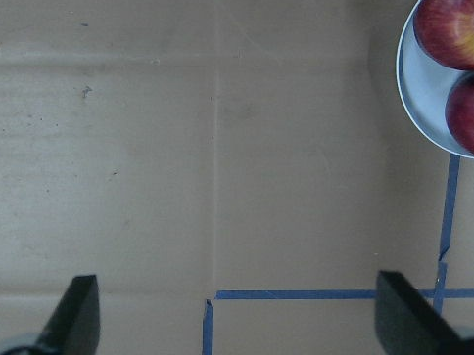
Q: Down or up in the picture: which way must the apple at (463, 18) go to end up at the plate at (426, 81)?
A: down
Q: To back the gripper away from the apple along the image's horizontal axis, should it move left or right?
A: left
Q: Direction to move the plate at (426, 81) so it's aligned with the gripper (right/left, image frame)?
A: left
